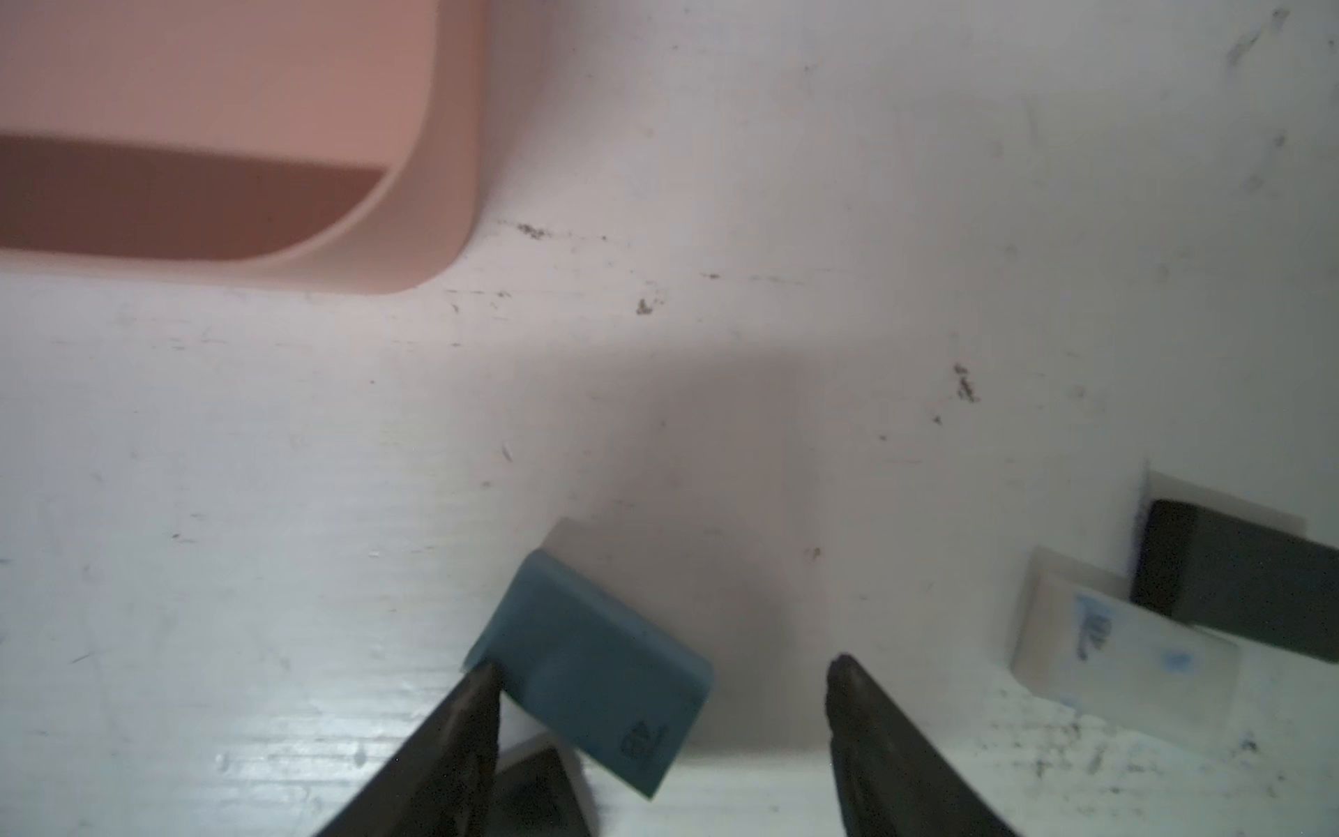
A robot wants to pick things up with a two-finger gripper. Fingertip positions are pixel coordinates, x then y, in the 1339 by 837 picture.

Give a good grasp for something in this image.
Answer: [[531, 762], [656, 557]]

